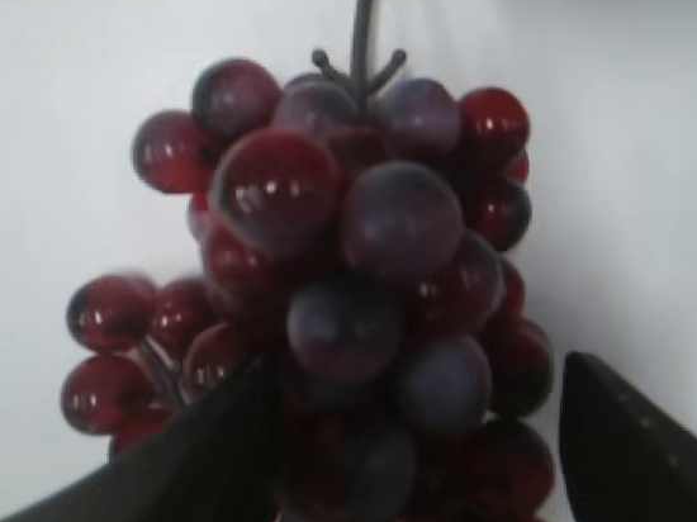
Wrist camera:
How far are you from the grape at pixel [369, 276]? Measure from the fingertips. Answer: Approximately 0.037m
